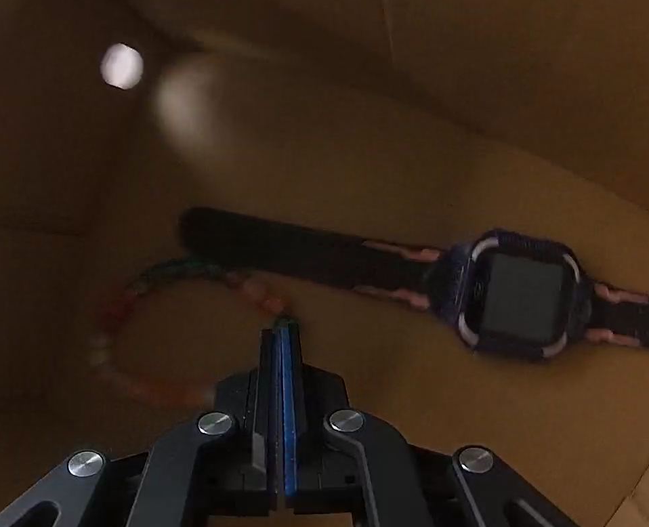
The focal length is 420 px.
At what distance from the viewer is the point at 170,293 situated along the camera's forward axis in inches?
6.97

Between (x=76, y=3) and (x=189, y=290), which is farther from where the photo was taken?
(x=189, y=290)

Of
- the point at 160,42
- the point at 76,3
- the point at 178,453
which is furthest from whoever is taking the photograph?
the point at 160,42

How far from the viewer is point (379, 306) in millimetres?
157

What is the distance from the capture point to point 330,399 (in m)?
0.094

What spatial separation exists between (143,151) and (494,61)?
15.7cm

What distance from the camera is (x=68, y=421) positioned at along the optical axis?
182 mm

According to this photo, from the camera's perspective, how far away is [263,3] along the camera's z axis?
11.6 cm

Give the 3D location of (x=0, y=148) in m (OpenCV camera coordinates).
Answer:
(-0.115, -0.041, 0.112)

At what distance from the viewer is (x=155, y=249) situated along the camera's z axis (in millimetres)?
179

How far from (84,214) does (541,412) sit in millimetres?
214

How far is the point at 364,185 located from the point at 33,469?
189mm

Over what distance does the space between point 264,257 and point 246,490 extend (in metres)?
0.107

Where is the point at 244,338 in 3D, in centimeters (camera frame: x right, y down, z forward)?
(-3.3, 3.1, 16.9)

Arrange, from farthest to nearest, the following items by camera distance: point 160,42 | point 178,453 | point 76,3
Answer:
point 160,42 → point 76,3 → point 178,453

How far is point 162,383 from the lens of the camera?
17.6 centimetres

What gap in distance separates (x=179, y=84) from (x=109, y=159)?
0.050 meters

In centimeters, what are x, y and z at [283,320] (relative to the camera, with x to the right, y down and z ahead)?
(-1.6, 2.3, 16.5)

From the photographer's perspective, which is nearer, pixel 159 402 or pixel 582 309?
pixel 582 309

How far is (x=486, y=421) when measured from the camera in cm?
14.7

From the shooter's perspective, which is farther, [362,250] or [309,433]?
[362,250]

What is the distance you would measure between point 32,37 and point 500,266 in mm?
183

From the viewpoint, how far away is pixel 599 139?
0.114 m
